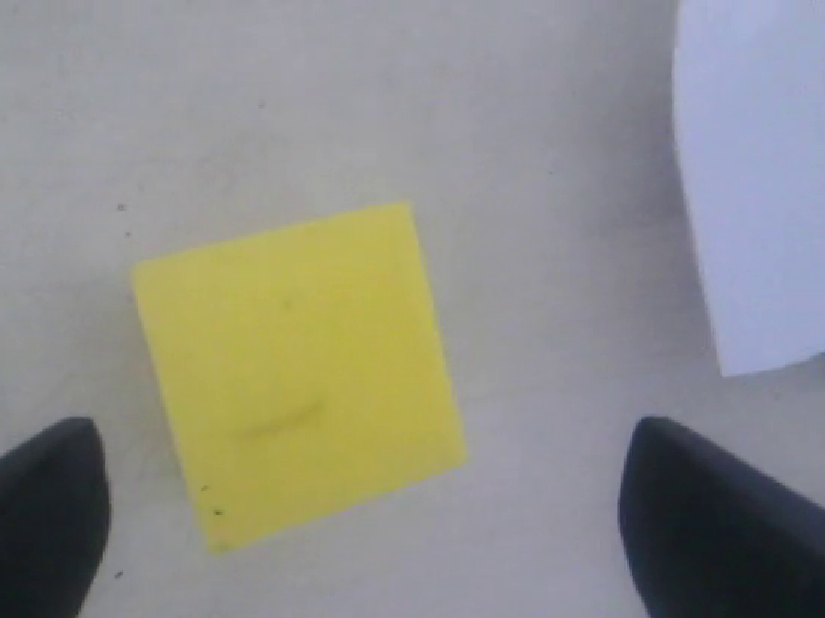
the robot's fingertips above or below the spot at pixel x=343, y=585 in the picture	above
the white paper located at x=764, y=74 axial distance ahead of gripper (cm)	12.0
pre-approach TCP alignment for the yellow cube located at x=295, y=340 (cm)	left: 1.4, then up: 1.5
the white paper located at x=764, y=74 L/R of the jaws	right
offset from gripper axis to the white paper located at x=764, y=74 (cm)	right: 11.8, then up: 6.4
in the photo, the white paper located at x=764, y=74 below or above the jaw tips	above
